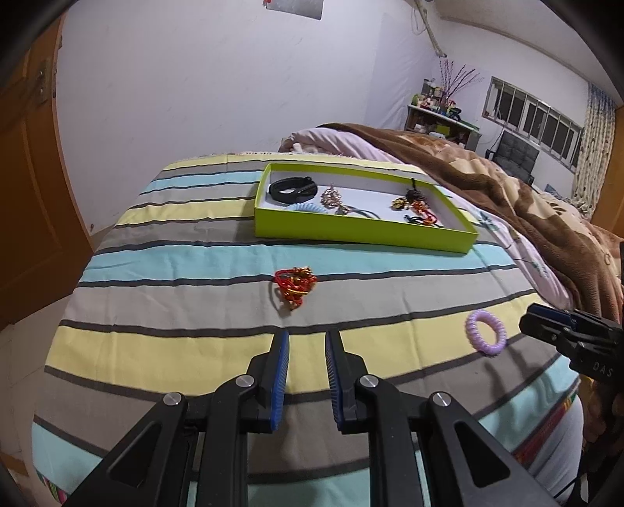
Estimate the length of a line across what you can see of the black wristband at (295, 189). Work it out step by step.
Physical size ≈ 6.5 cm
Endpoints: (269, 194), (317, 186)
Apparent size = √((317 - 269)² + (194 - 186)²) = 49 px
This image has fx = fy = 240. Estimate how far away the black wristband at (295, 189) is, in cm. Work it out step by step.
Distance = focal length · physical size / apparent size = 240 · 6.5 / 49 = 31.8 cm
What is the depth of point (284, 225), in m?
0.238
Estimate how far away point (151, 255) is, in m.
0.210
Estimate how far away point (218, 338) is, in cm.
16.1
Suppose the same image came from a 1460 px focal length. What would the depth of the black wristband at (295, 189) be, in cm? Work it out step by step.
Distance = focal length · physical size / apparent size = 1460 · 6.5 / 49 = 193.7 cm
